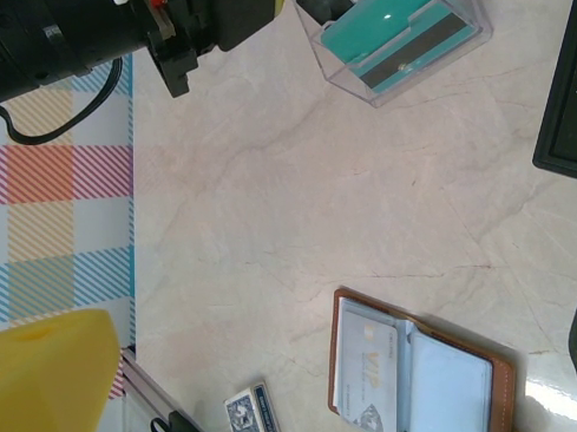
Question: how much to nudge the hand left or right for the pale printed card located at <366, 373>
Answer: 1.8 centimetres to the right

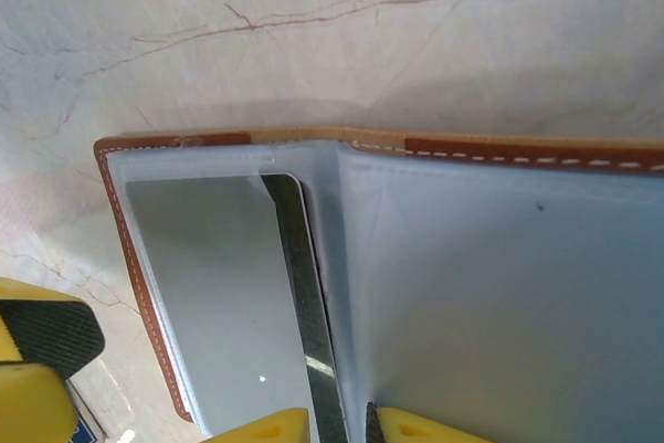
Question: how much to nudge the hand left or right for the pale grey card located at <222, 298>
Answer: 2.9 centimetres to the left

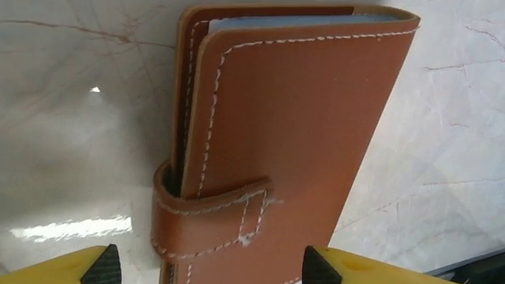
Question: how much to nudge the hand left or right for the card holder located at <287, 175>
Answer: 2.1 centimetres to the right

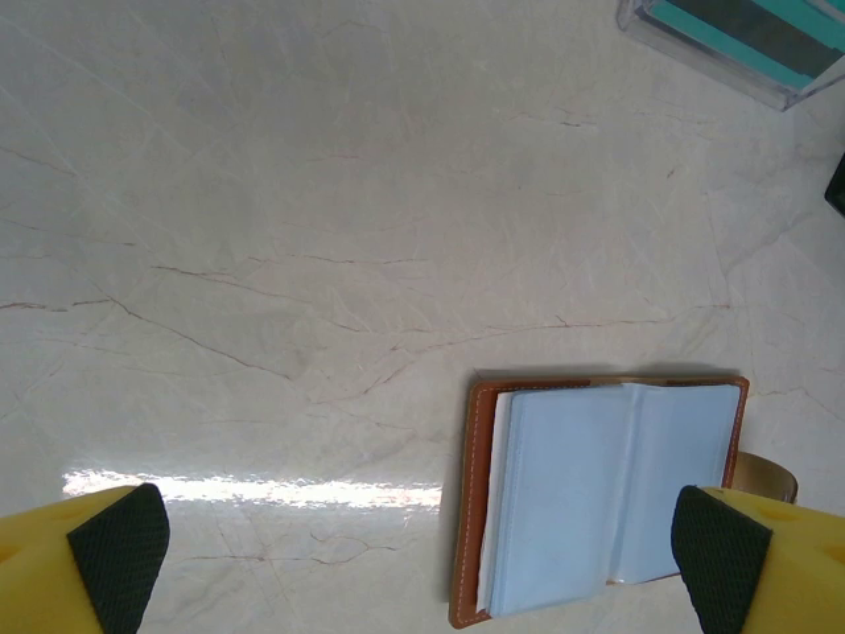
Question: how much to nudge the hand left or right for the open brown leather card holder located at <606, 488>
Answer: 8.4 centimetres to the right

